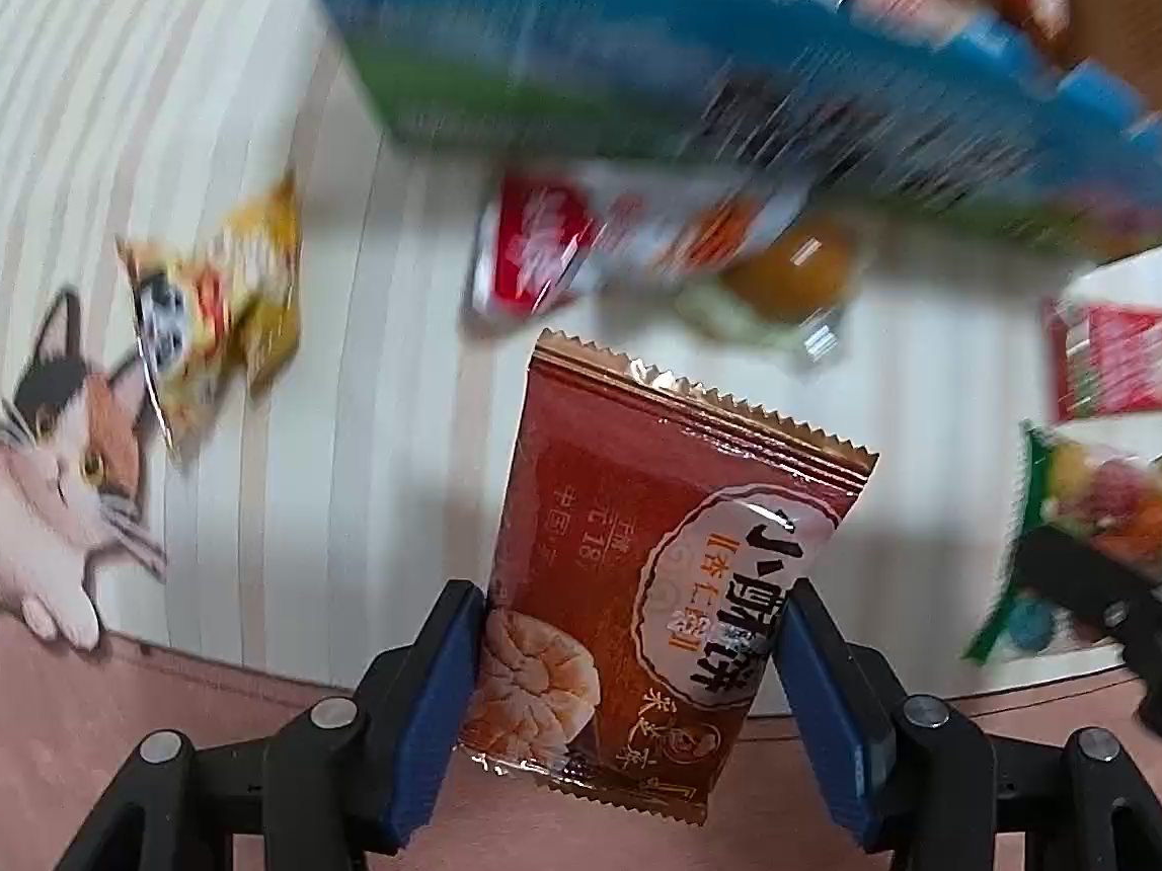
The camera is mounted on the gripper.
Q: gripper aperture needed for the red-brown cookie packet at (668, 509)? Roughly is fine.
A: Around 55mm.
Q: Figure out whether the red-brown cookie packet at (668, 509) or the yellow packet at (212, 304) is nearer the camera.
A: The red-brown cookie packet.
